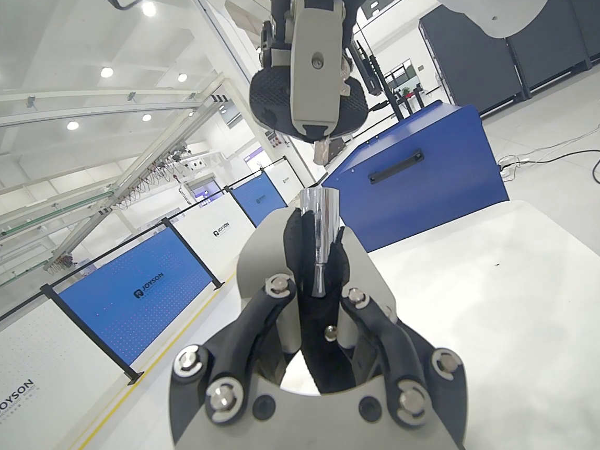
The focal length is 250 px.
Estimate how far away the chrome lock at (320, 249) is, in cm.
11.9
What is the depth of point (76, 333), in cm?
235.1
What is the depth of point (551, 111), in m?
2.467
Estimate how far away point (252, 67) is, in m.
4.551
